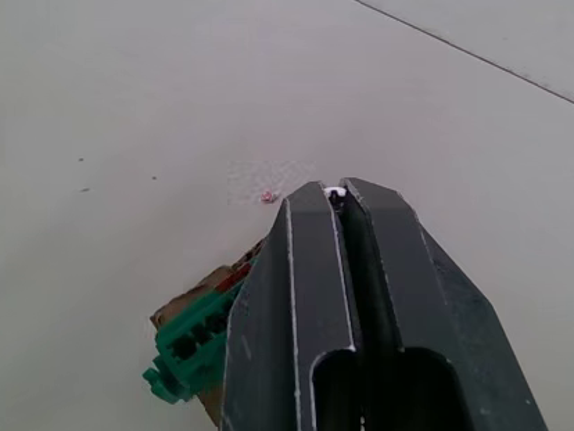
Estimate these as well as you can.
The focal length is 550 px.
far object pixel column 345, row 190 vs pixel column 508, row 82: Pixel column 508, row 82
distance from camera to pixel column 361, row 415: 6.8 cm
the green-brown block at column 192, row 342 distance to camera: 10.0 cm
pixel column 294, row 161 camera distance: 15.8 cm
